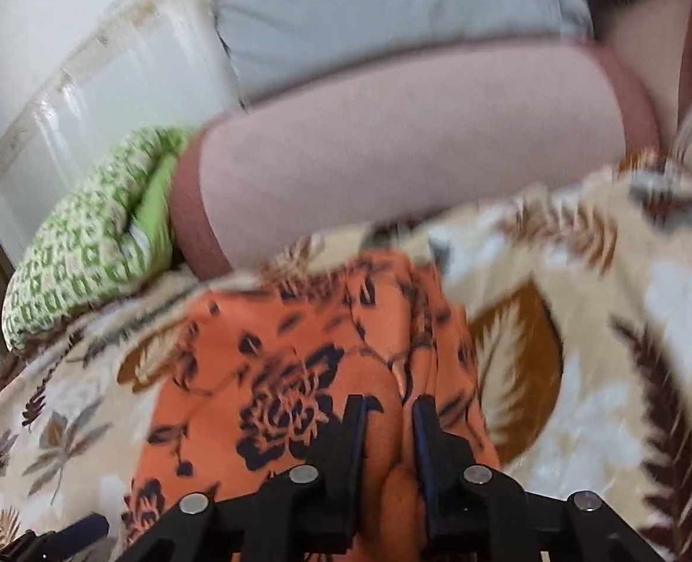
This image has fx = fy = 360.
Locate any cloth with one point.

column 285, row 394

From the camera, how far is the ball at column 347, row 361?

I'd need a view that shows the ball, and this one doesn't.

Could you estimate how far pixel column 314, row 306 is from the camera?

Approx. 9.6 inches

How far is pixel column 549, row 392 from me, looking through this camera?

Approx. 7.8 inches

